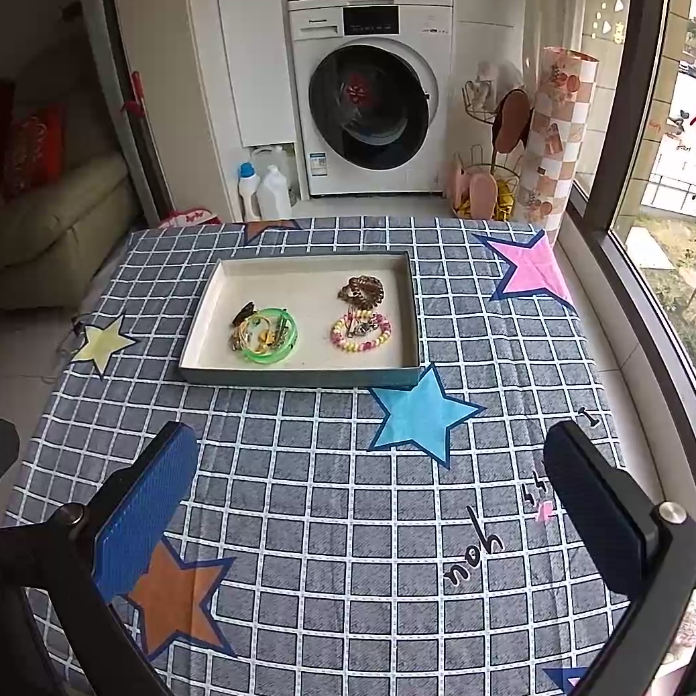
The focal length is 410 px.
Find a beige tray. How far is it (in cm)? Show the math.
Location: (304, 284)
Opposite edges: (193, 320), (417, 320)
Span in pixels = 417 - 193 = 224 px
True span: about 30.2 cm
Depth = focal length * true span / span in pixels = 410 * 30.2 / 224 = 55.3 cm
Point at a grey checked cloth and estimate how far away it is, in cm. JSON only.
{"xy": [344, 608], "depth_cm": 30.3}
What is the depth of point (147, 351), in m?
0.520
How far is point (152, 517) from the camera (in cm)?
8.1
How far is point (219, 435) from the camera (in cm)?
43.2
